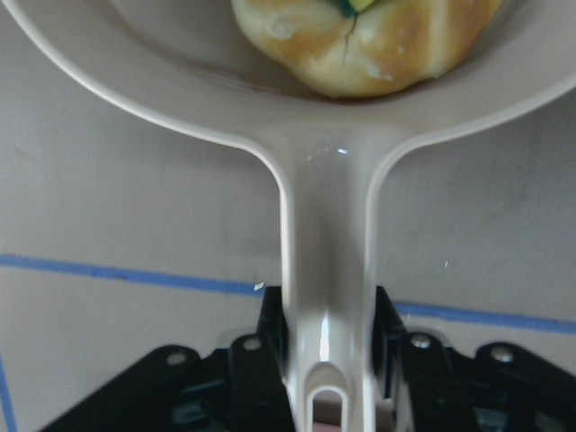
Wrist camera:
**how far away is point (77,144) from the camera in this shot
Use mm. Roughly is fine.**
278

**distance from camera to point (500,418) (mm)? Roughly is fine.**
100

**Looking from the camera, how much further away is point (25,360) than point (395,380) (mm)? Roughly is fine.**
229

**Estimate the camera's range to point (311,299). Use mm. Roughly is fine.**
150

